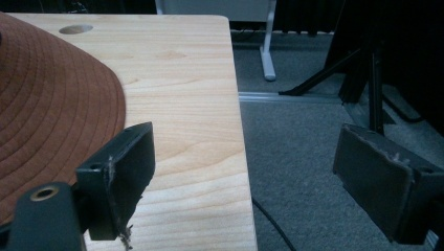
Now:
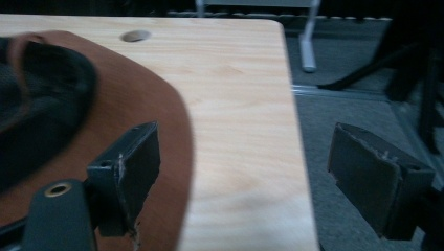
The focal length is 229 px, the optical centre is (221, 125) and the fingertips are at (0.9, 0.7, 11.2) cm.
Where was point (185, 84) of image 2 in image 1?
[124, 67]
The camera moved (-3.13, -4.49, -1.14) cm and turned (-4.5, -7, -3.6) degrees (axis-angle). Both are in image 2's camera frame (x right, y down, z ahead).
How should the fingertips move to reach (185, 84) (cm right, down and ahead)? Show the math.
Same point in image 1: (124, 67)
Lens distortion: small
Without the rotation = (124, 67) rotated by (4.5, 7, 3.6) degrees = (158, 45)
Parallax in y = 45 - 84 = -39 px
Pixels from centre = 45 - 125 = -80 px
Depth = (focal length · move down - pixels from centre · move ahead) / parallax = (229 · (-4.49) - (-80) · (-1.14)) / (-39) = (-1028.21 - 91.2) / (-39) = -1119.41 / (-39) = 28.7 cm
Right of the camera = (x - centre x) · depth / focal length = (185 - 221) · 28.7 / 229 = -4.5 cm
Down from the camera = (y - centre y) · depth / focal length = (84 - 125) · 28.7 / 229 = -5.1 cm
From the fingertips = (right, down, depth) - fingertips = (-4.5, -5.1, 28.7) - (0.9, 0.7, 11.2) = (-5.4, -5.8, 17.5) cm
Between the fingers? no
